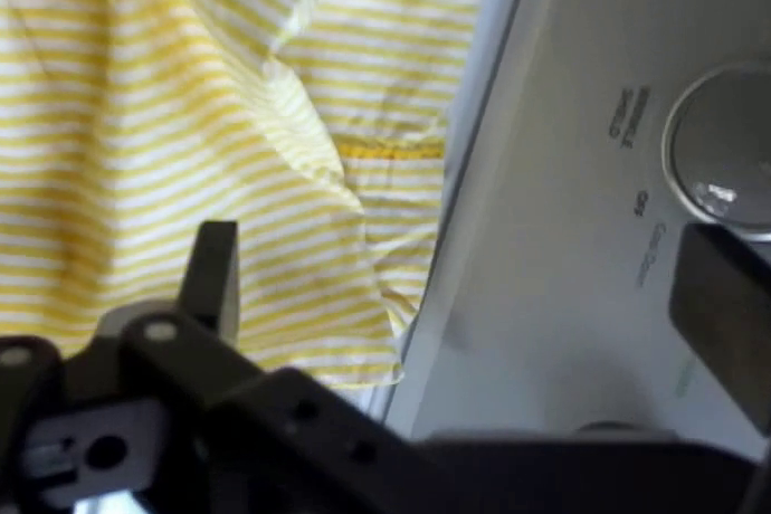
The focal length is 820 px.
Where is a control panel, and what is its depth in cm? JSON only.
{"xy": [573, 95], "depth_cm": 37.2}
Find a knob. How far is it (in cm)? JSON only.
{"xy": [763, 149], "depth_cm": 31.9}
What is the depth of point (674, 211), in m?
0.34
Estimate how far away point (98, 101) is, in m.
0.33
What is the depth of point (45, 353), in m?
0.11
